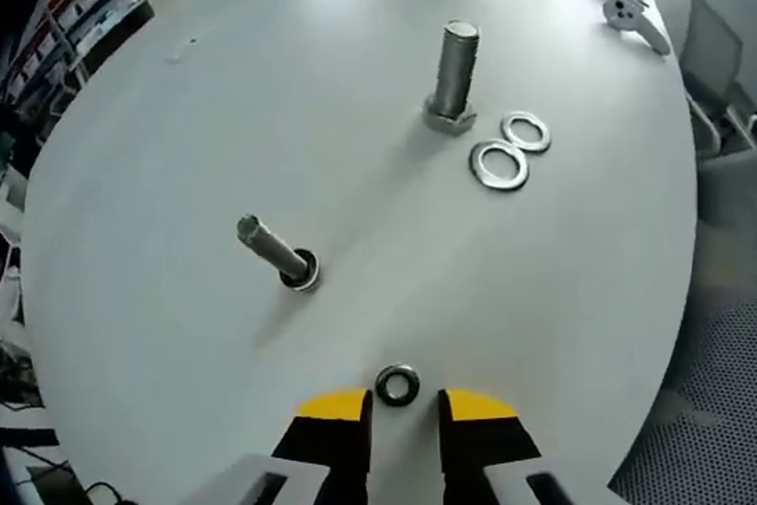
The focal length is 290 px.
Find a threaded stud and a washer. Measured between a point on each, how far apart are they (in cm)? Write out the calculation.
Threaded stud: at (273, 251), depth ≈ 9.6 cm
Washer: at (396, 386), depth ≈ 12.5 cm
Difference across the image ≈ 7.4 cm
Depth difference = 12.5 − 9.6 = 2.9 cm
Straight-line distance = √(difference across the image² + depth difference²) = √(7.4² + 2.9²) = 7.9 cm
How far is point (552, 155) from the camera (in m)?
0.159
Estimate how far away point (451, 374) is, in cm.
12.5
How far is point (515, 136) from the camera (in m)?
0.161
